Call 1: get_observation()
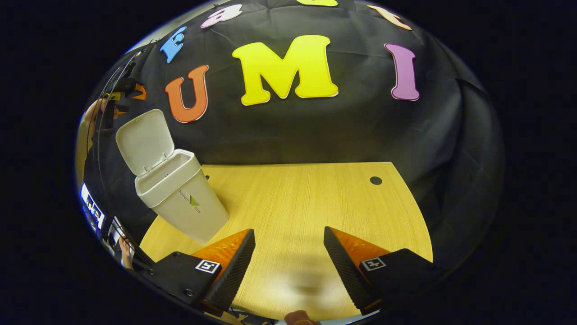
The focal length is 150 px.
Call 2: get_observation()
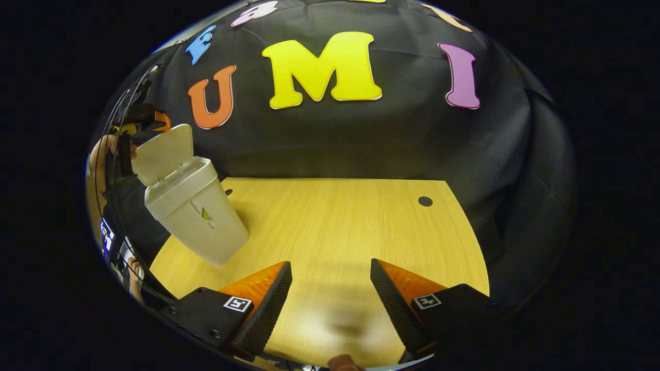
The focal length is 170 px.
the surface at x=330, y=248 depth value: 16 inches
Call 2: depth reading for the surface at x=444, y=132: 18 inches
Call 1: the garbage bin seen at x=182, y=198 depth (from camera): 11 inches
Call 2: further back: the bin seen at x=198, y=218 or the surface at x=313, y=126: the surface at x=313, y=126
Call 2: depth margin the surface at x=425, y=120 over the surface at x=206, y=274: 4 inches
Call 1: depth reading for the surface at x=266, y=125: 22 inches
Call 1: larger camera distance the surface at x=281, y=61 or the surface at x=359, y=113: the surface at x=359, y=113
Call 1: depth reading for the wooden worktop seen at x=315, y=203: 20 inches
